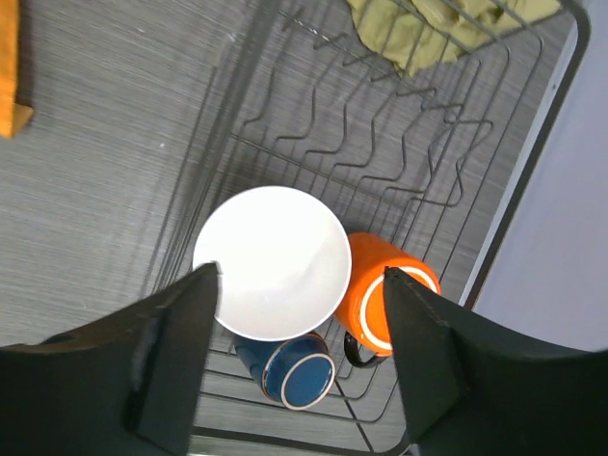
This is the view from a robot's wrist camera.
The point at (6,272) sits 31 cm from the camera.
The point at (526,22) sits 35 cm from the camera.
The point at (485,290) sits 49 cm from the camera.
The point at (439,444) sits 8 cm from the camera.
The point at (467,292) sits 46 cm from the camera.
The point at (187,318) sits 11 cm from the camera.
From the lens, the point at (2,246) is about 30 cm away.
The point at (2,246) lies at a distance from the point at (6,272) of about 2 cm.
